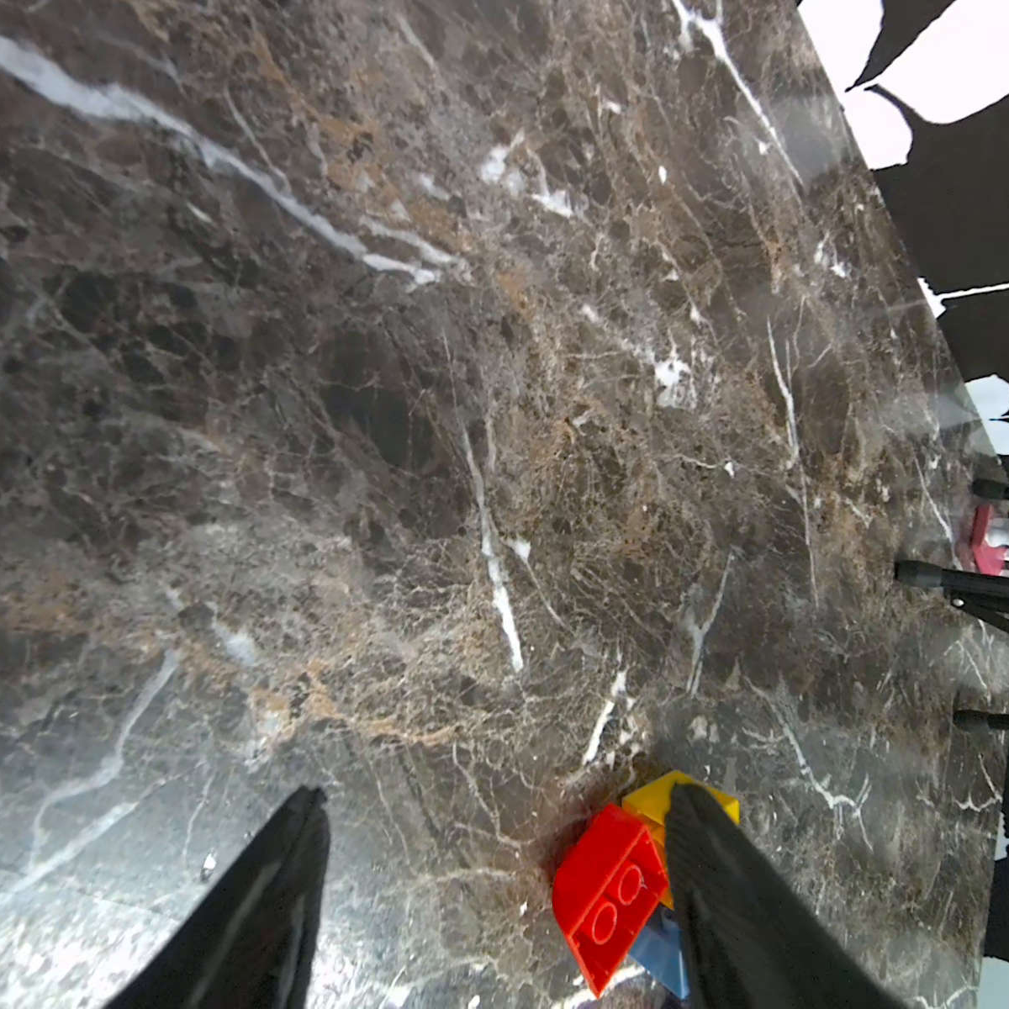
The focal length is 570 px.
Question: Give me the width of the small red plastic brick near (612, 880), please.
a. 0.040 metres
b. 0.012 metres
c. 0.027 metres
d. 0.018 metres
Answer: a. 0.040 metres

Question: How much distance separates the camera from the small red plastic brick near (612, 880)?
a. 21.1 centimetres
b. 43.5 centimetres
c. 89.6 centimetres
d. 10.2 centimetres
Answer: a. 21.1 centimetres

